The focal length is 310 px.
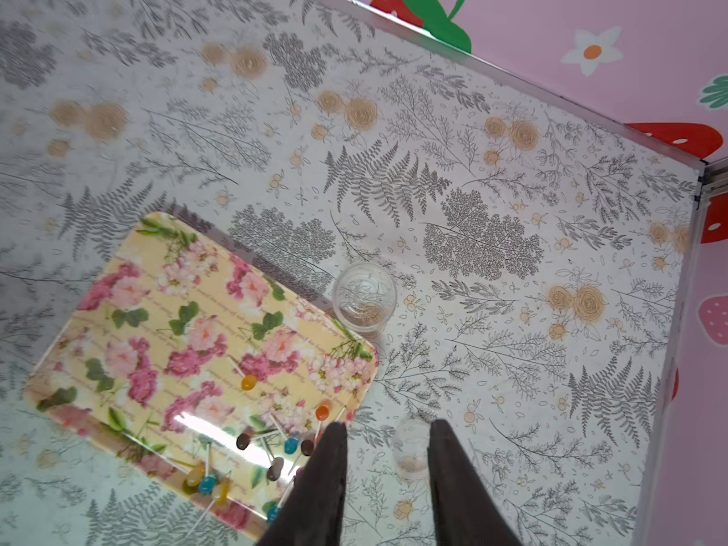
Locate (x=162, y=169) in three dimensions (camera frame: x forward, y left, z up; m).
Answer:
(0.371, 0.232, 0.112)

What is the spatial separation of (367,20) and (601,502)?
0.644 metres

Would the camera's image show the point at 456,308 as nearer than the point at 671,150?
Yes

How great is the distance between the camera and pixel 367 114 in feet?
1.282

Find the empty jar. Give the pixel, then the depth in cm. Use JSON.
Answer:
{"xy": [364, 297], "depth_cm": 36.6}

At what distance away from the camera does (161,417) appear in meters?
0.341

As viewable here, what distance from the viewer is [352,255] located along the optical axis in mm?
371

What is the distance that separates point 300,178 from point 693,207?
0.555 metres

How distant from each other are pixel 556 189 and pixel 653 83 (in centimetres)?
16.8

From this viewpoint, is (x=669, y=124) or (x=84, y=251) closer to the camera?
(x=84, y=251)

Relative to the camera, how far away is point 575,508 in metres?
0.353

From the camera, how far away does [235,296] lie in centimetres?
35.6

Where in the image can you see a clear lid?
[410, 448]

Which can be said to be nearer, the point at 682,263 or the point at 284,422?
the point at 284,422

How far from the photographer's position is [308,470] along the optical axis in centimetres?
7.6

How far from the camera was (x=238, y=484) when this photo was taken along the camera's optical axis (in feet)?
1.110

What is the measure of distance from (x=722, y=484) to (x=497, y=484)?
10.49 inches

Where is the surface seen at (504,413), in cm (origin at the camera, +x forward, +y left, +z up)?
(36.0, -17.1, -15.8)

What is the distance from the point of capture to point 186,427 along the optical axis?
1.119 ft
